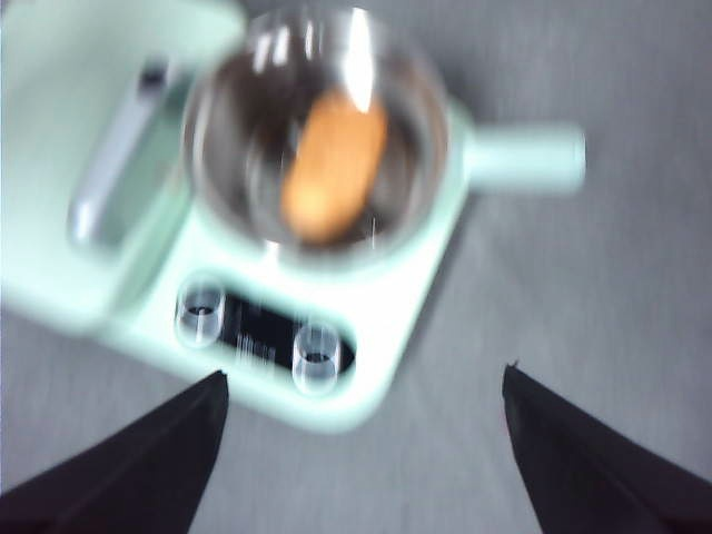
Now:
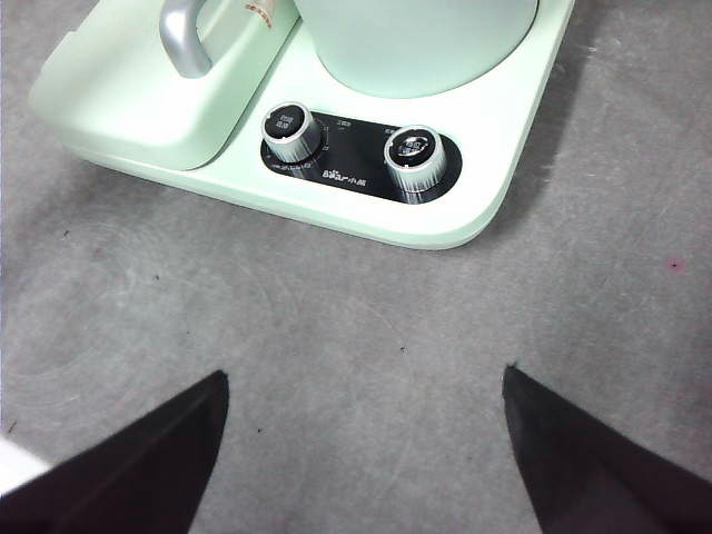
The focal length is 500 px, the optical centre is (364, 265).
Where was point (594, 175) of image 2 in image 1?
[460, 342]
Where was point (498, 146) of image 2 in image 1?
[386, 351]
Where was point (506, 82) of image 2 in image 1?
[399, 286]
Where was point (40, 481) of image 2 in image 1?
on the gripper
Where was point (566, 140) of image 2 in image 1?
[444, 304]
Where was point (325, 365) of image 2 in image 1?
[231, 494]
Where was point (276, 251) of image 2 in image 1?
[185, 379]
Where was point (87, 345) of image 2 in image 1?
[3, 455]
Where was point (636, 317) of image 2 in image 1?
[471, 471]
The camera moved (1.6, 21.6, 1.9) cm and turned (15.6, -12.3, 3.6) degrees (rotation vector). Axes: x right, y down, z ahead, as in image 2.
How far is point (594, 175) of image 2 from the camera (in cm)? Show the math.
Same point in image 1: (460, 342)
Lens distortion: small
Without the rotation = (460, 342) rotated by (-15.6, 12.3, -3.6) degrees = (603, 492)
Shift in y = 492 − 175 = 317 px
Pixels from centre = 492 − 265 = 227 px
Depth = (focal length × move down − pixels from centre × move ahead) / shift = (500 × 21.6 − 227 × 1.9) / 317 = (10800 − 431.3) / 317 = 10368.7 / 317 = 32.7 cm
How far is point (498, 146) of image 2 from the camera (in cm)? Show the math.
Same point in image 1: (386, 351)
Lens distortion: small
Without the rotation = (386, 351) rotated by (-15.6, 12.3, -3.6) degrees = (515, 503)
Shift in y = 503 − 146 = 357 px
Pixels from centre = 503 − 265 = 238 px
Depth = (focal length × move down − pixels from centre × move ahead) / shift = (500 × 21.6 − 238 × 1.9) / 357 = (10800 − 452.2) / 357 = 10347.8 / 357 = 29.0 cm
